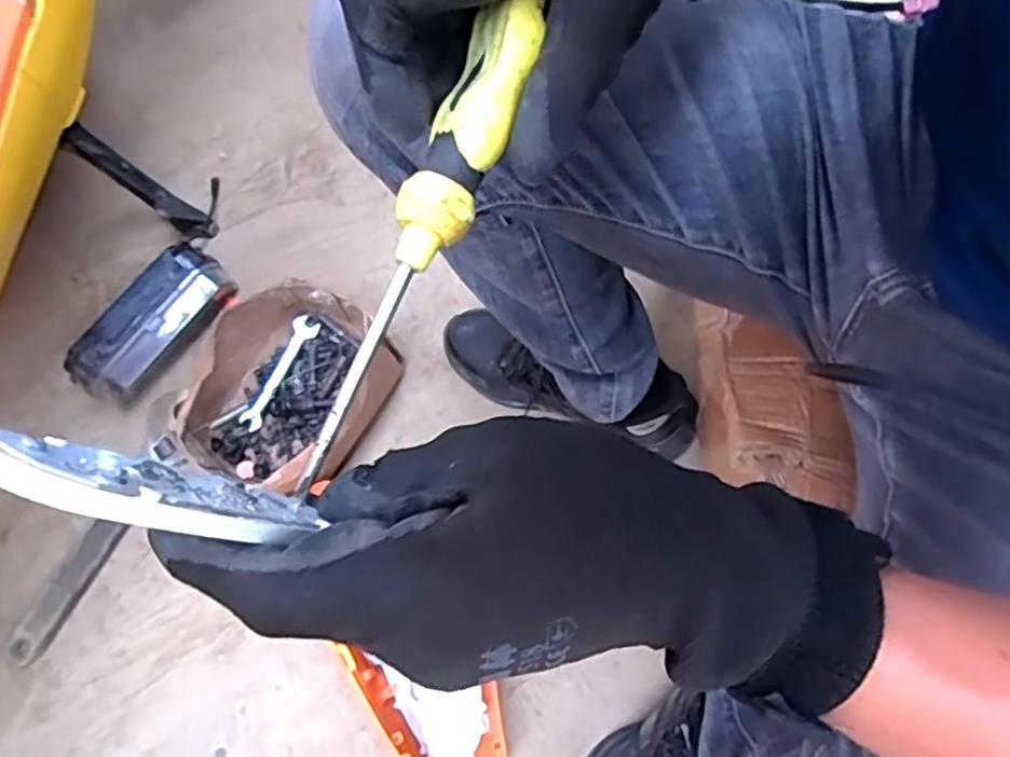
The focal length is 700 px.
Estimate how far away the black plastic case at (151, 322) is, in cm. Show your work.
Edge pixels: (215, 258), (86, 391)
Physical size ~ 20.2 cm
Size in the image = sqrt((215 - 86)**2 + (391 - 258)**2) = 185 px
Distance = focal length * physical size / size in the image = 700 * 20.2 / 185 = 76.4 cm
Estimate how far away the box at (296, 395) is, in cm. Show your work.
Edge pixels: (337, 294), (233, 477)
Physical size ~ 21.3 cm
Size in the image = sqrt((337 - 233)**2 + (477 - 294)**2) = 210 px
Distance = focal length * physical size / size in the image = 700 * 21.3 / 210 = 71.0 cm
